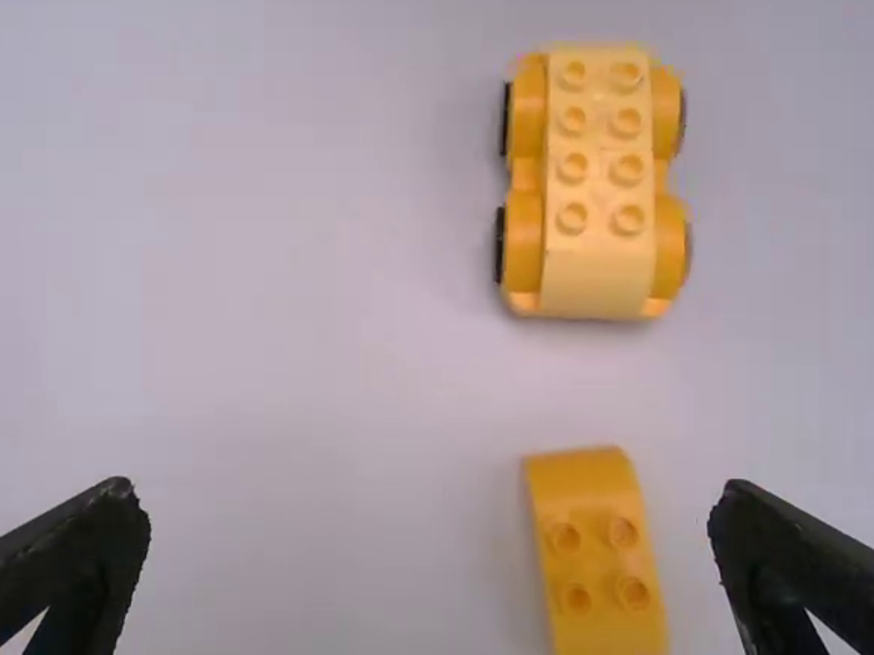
Input: Are the gripper and the yellow block at <605, 598> aligned to within 3.9 cm? Return JSON.
Output: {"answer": false}
Input: Question for the scene: gripper goes 6 cm ahead in its facing direction — is the yellow block at <605, 598> still beyond it? Return JSON.
Output: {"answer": false}
